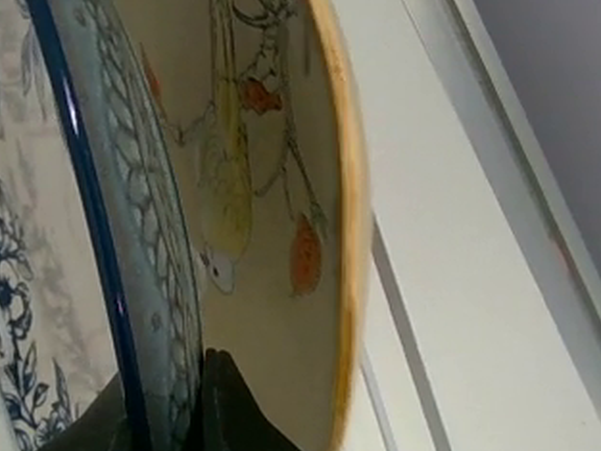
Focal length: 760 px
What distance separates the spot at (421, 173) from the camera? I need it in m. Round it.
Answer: ~0.37 meters
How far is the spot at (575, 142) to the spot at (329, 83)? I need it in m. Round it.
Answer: ~0.29 meters
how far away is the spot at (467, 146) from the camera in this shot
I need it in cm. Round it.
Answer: ~39 centimeters
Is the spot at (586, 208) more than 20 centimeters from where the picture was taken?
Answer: yes
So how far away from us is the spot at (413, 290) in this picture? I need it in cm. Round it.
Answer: ~36 centimeters
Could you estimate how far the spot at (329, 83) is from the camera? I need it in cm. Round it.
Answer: ~14 centimeters
